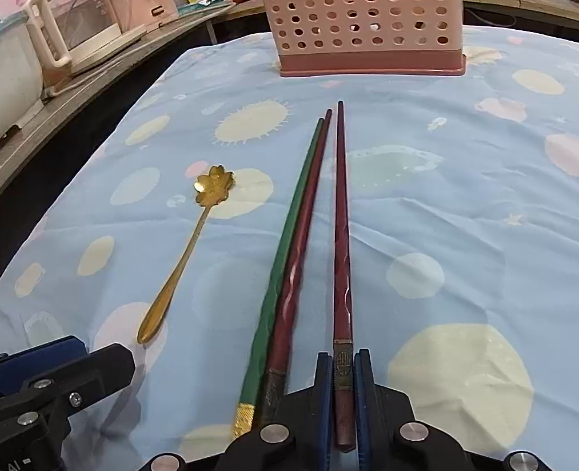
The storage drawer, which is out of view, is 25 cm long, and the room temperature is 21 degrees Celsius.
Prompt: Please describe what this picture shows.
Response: The picture shows dark red and green chopsticks and a gold-coloured spoon on a light blue patterned tablecloth, with a pink perforated container behind them and black gripper parts in the foreground.

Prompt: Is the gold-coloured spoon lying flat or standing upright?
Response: The gold-coloured spoon is lying flat on the tablecloth.

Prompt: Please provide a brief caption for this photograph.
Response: Chopsticks and a small spoon on a patterned tablecloth

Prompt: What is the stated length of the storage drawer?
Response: 25 cm

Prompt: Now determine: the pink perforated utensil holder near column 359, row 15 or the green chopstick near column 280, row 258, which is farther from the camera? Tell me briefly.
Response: The pink perforated utensil holder, it's more distant.

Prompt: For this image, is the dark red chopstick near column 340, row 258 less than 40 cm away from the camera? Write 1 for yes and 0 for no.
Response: 1

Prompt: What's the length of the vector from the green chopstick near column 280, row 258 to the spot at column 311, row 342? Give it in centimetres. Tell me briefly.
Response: Best guess: 4.7 cm.

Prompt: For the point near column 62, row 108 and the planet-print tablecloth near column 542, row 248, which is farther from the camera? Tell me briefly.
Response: That's the point near column 62, row 108.

